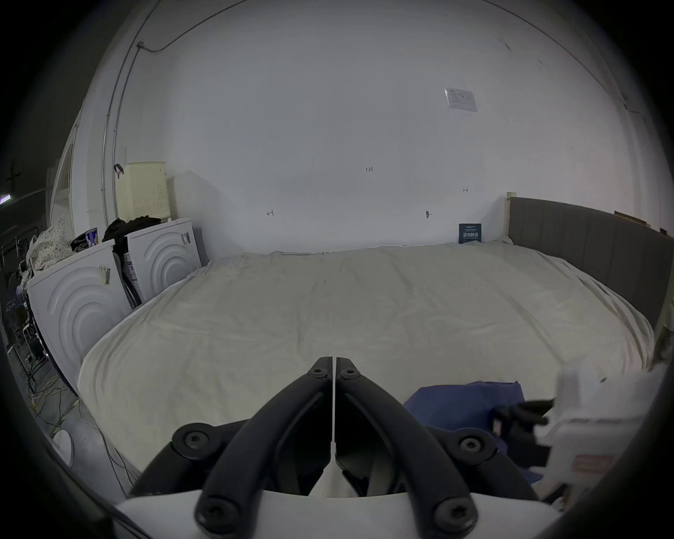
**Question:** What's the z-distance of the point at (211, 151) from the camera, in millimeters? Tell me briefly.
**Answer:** From the viewpoint of this photo, the point at (211, 151) is 1080 mm away.

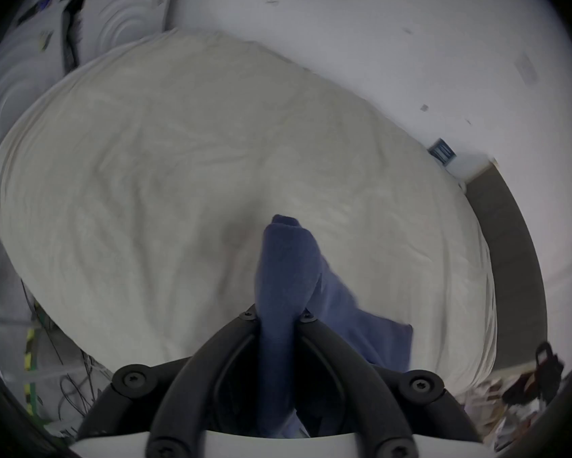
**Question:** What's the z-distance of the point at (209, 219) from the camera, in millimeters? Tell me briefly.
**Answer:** From the viewpoint of this photo, the point at (209, 219) is 239 mm away.

